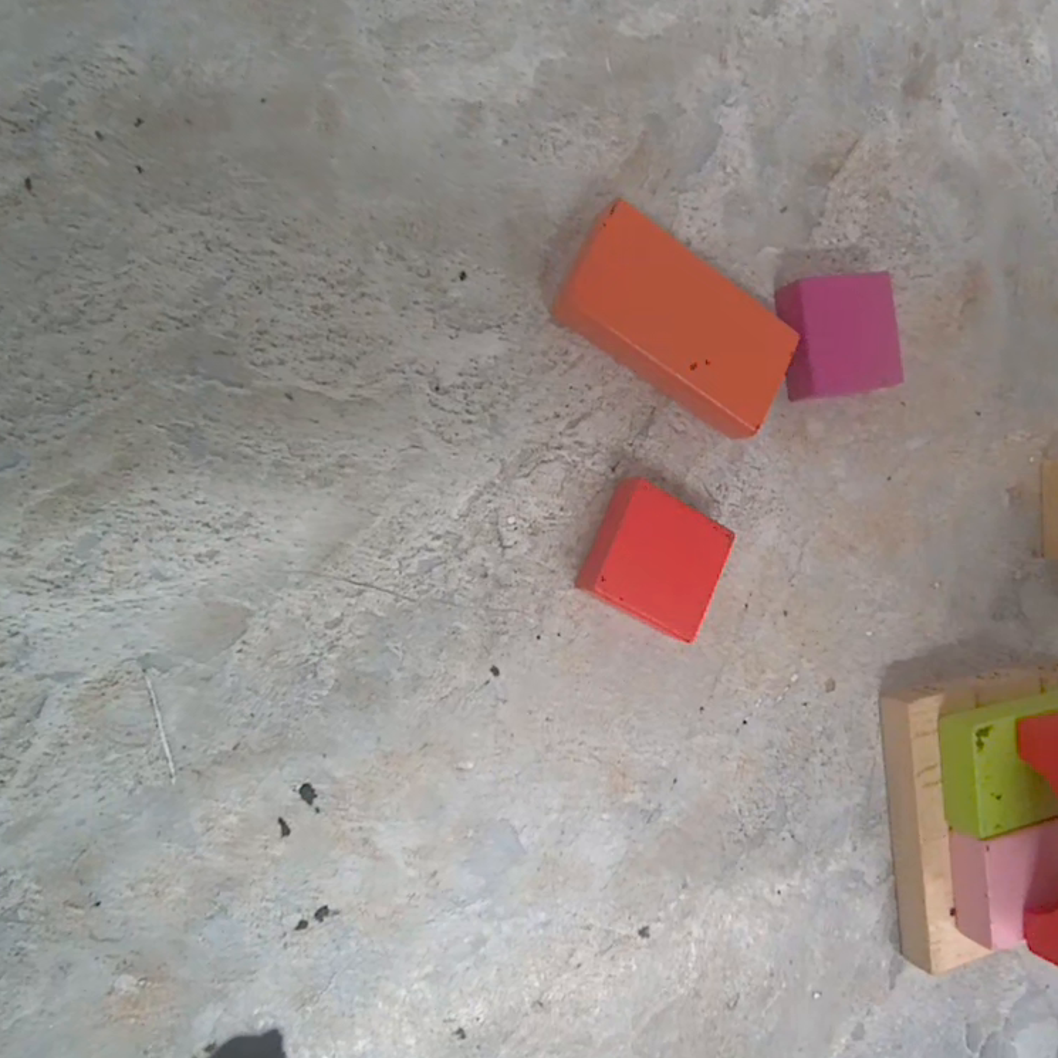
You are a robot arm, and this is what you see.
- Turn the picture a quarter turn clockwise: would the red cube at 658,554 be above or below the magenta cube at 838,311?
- above
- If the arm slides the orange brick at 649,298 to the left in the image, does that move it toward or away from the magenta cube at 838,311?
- away from
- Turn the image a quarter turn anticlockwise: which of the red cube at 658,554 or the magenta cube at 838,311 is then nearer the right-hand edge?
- the red cube
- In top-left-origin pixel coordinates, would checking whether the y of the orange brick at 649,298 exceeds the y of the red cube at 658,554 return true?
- no
